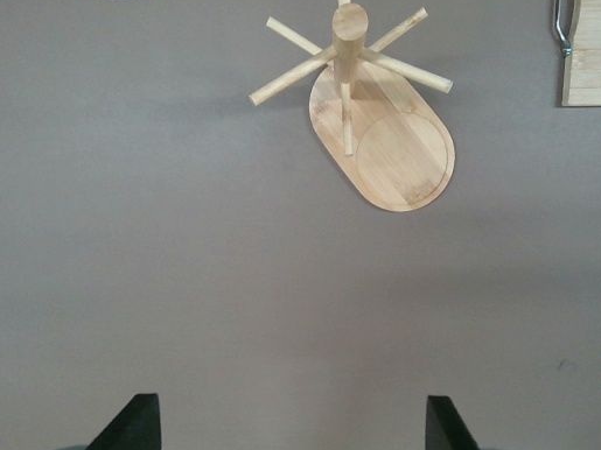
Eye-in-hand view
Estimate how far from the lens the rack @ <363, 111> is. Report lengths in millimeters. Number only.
588

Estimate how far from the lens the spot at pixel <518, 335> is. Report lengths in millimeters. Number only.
623

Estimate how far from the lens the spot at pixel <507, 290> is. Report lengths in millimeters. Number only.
615

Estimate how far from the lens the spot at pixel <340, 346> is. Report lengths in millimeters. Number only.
644

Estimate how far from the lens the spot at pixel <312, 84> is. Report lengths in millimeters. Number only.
598

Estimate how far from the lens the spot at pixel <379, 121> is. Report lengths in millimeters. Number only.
588

